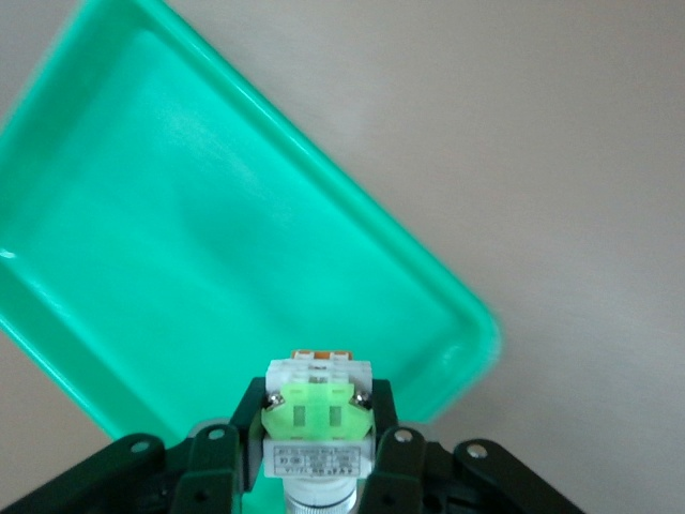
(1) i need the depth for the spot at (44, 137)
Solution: 286 millimeters
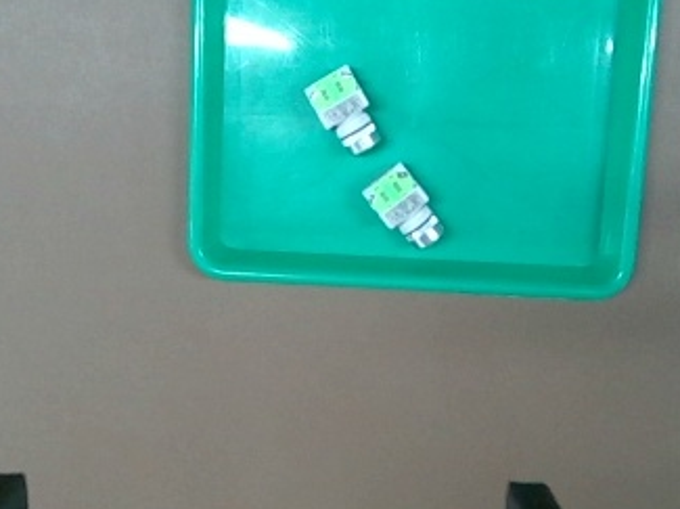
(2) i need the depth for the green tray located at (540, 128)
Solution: 619 millimeters
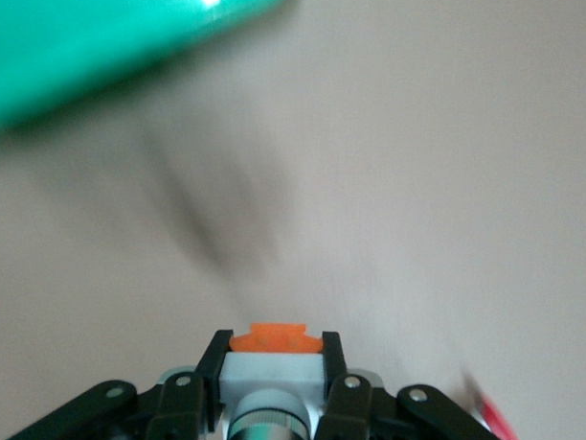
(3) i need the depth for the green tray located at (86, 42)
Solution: 187 millimeters
